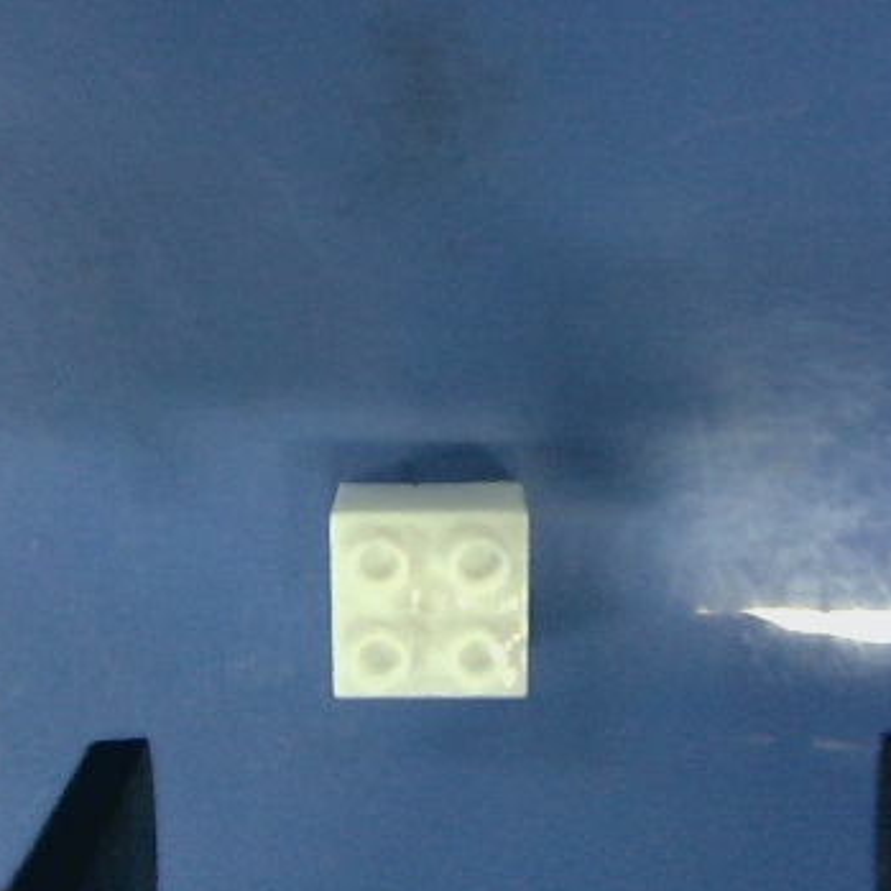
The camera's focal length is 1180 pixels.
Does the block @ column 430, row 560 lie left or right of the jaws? left
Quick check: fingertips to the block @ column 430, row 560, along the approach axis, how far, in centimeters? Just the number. 3.3
